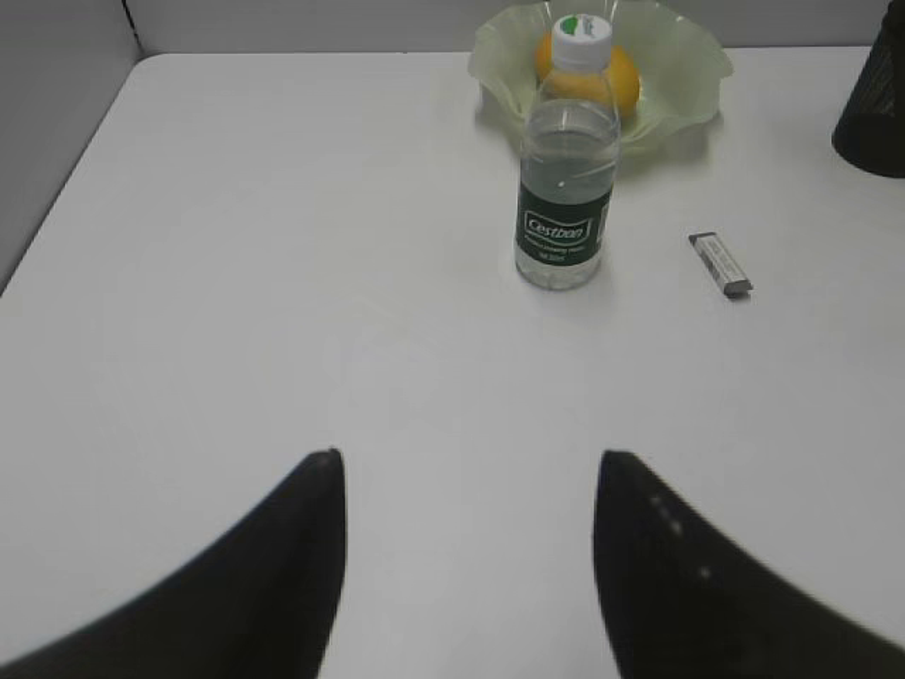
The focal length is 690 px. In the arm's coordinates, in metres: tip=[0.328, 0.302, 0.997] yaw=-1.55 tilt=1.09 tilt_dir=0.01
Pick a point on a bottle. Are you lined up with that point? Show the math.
Bottle: at (570, 144)
Spot straight below the gripper: below the image
Offset right in the image: about 0.066 m
Offset up in the image: about 0.280 m
Image right, in the arm's axes = (cos(yaw), sin(yaw)) = (cos(-1.55), sin(-1.55)) = (0.021, -1.000)
Image up, in the arm's axes = (-sin(yaw), cos(yaw)) = (1.000, 0.021)
Move = offset right * image right + offset up * image up = 0.066 * (0.021, -1.000) + 0.280 * (1.000, 0.021) = (0.281, -0.060) m
Target = tip + move = (0.328, 0.302) + (0.281, -0.060) = (0.609, 0.242) m
Distance to move = sqrt(0.281^2 + (-0.060)^2) = 0.287 m
Lined up (within 0.02 m)? 0.287 >= 0.02, so no
